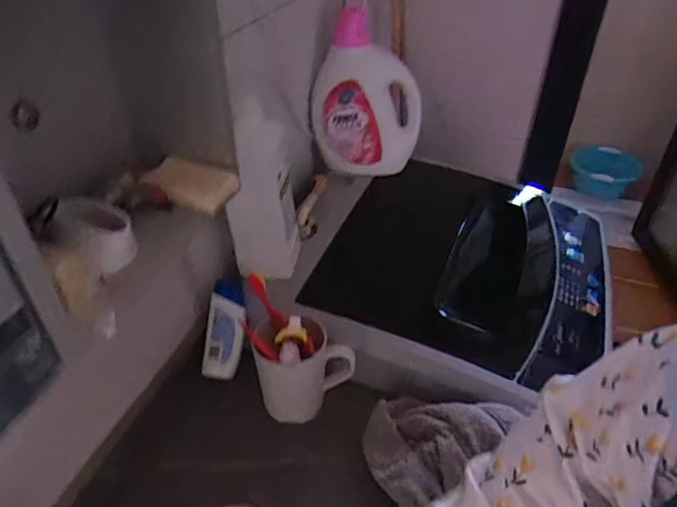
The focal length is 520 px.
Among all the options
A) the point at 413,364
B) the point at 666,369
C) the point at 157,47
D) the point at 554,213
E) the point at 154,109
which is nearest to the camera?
the point at 666,369

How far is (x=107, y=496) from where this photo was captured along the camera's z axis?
558 mm

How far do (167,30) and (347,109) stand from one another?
502mm

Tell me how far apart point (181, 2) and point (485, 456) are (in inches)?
16.02

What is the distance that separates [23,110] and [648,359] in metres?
0.439

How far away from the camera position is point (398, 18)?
1.117 meters

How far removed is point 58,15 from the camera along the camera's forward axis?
443 mm

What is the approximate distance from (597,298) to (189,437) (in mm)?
622

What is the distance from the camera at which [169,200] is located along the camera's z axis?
1.439 ft

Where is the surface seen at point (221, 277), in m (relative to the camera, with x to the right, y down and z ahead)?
(-0.155, 0.032, 0.687)

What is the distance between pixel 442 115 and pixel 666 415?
4.487 ft

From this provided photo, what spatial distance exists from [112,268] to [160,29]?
7.74 inches

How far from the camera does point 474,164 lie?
1746 mm

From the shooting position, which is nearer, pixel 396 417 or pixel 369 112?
pixel 396 417

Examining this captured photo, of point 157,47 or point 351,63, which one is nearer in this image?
point 157,47

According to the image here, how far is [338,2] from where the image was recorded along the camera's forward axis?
83.1cm

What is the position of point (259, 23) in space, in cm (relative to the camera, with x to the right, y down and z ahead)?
(-11.1, -32.3, 72.4)

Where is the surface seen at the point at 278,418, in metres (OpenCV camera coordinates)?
(-0.074, 0.204, 0.640)

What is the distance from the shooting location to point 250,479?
23.54 inches

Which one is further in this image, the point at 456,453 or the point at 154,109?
the point at 456,453

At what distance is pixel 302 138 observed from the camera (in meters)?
0.917

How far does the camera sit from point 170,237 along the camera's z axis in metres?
0.615

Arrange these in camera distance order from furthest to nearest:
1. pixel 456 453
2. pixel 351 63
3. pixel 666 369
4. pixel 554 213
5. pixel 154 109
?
pixel 554 213
pixel 351 63
pixel 456 453
pixel 154 109
pixel 666 369
